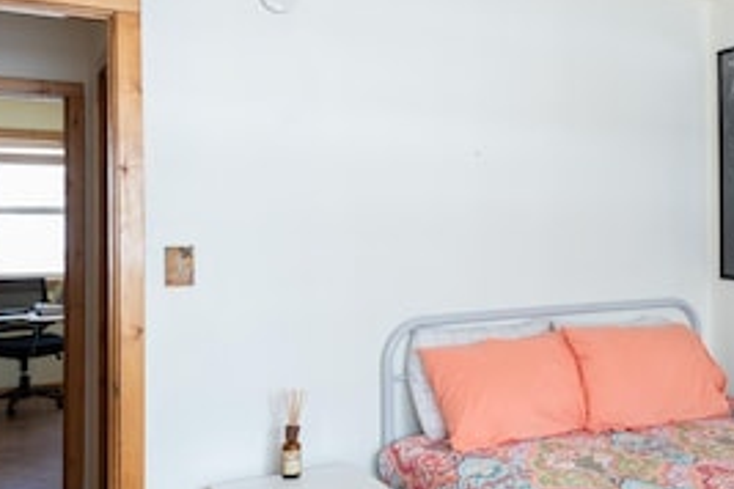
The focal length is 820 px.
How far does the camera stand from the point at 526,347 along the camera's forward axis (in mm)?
2920

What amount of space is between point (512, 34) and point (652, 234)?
109 centimetres

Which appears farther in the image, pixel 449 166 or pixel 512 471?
pixel 449 166

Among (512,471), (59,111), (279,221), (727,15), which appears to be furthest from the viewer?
(59,111)

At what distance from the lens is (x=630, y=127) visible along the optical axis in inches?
136

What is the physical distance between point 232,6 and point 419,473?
5.37ft

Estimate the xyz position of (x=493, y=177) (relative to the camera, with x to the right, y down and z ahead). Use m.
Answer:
(0.51, -0.27, 3.21)

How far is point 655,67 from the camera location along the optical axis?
3.49m

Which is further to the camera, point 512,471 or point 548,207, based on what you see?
point 548,207

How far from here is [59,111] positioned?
7.47 m

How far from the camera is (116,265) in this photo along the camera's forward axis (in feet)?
8.84

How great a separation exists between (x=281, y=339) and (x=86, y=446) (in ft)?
6.40

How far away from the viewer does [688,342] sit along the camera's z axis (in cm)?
308

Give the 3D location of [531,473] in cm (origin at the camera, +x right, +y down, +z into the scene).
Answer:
(49, 67, 238)

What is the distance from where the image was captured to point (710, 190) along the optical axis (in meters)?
3.59

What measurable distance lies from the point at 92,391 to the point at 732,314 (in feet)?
9.83

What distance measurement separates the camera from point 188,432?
2.77m

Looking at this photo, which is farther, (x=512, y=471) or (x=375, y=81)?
(x=375, y=81)

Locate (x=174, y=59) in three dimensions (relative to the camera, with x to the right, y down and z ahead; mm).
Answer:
(-579, -586, 2746)

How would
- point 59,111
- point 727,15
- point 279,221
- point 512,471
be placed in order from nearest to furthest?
point 512,471 < point 279,221 < point 727,15 < point 59,111

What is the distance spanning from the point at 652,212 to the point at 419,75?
1.24m

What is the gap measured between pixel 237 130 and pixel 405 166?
2.00 feet

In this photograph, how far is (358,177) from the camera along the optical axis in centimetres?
299
